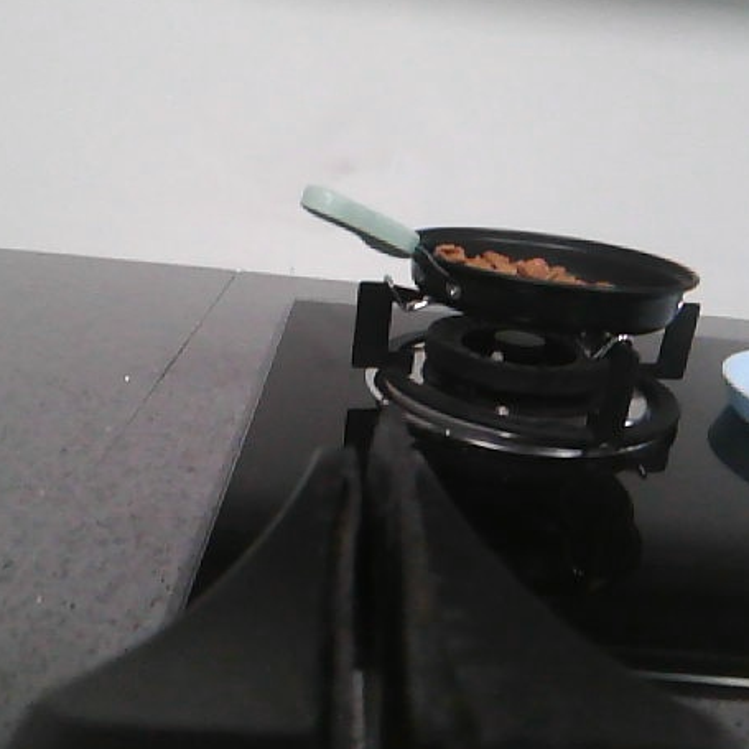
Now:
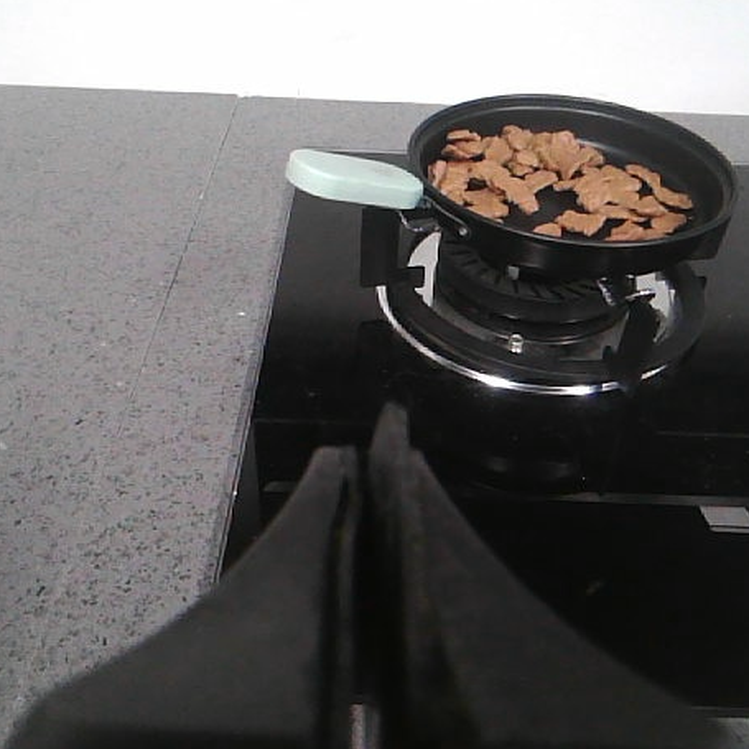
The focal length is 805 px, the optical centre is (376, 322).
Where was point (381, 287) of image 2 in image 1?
[370, 369]
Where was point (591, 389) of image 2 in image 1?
[577, 453]
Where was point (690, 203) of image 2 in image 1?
hidden
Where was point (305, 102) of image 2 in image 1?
[297, 279]
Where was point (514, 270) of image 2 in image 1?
[498, 354]
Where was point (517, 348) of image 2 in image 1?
[504, 413]
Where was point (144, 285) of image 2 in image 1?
[138, 370]
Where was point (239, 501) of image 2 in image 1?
[224, 509]
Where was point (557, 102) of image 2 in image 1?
[534, 238]
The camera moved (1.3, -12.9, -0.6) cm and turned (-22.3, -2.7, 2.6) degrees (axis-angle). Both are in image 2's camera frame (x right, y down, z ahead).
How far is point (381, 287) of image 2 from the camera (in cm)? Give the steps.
Match in image 1: (370, 369)
Lens distortion: small
Without the rotation = (370, 369) rotated by (22.3, 2.7, -2.6) degrees = (404, 45)
Disparity in y = 45 − 287 = -242 px
Pixels from centre = 45 − 322 = -277 px
Depth = (focal length × move down − pixels from centre × move ahead) / disparity = (805 × (-12.9) − (-277) × (-0.6)) / (-242) = (-10384.5 − 166.2) / (-242) = -10550.7 / (-242) = 43.6 cm
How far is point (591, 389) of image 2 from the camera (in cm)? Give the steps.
Match in image 1: (577, 453)
Lens distortion: small
Without the rotation = (577, 453) rotated by (22.3, 2.7, -2.6) degrees = (620, 124)
Disparity in y = 124 − 389 = -265 px
Pixels from centre = 124 − 322 = -198 px
Depth = (focal length × move down − pixels from centre × move ahead) / disparity = (805 × (-12.9) − (-198) × (-0.6)) / (-265) = (-10384.5 − 118.8) / (-265) = -10503.3 / (-265) = 39.6 cm
